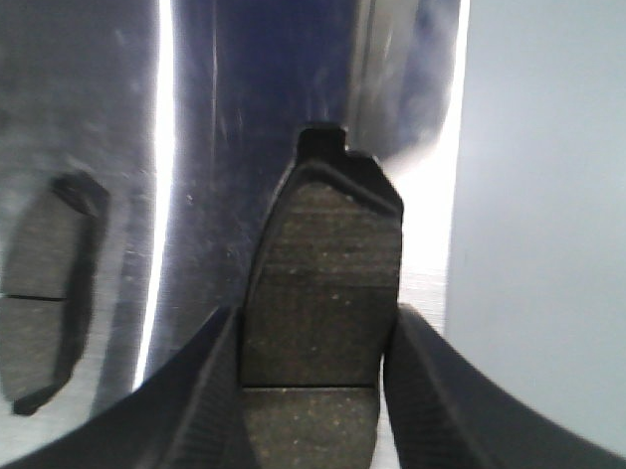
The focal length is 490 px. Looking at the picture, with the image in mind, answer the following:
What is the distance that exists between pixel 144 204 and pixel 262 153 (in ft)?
0.214

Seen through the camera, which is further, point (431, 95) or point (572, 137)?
point (572, 137)

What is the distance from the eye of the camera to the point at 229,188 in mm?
255

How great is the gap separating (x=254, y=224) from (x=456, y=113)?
11.9cm

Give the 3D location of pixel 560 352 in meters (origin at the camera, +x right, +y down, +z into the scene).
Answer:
(0.476, 0.226, 0.966)

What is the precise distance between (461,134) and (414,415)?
0.630 feet

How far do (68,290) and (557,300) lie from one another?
94.4 centimetres

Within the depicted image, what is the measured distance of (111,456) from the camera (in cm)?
6.2

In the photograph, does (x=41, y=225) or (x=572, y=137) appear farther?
(x=572, y=137)

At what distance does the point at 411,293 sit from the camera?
0.247 meters

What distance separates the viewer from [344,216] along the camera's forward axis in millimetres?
115

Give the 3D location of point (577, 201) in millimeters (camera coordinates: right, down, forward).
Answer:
(523, -66, 983)

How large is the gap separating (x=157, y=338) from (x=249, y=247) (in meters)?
0.063

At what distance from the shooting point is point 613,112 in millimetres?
979

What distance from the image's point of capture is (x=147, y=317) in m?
0.248

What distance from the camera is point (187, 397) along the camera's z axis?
0.079 m

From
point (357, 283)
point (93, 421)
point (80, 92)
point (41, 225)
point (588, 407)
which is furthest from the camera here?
point (588, 407)

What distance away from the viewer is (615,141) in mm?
983

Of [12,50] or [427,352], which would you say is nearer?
[427,352]

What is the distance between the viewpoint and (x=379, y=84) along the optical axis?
258 millimetres

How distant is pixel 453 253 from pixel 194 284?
13.2cm

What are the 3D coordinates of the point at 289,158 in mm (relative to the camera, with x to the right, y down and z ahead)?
(-12, -40, 257)

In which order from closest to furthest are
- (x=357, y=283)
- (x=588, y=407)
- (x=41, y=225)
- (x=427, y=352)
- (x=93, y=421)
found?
(x=93, y=421)
(x=427, y=352)
(x=357, y=283)
(x=41, y=225)
(x=588, y=407)
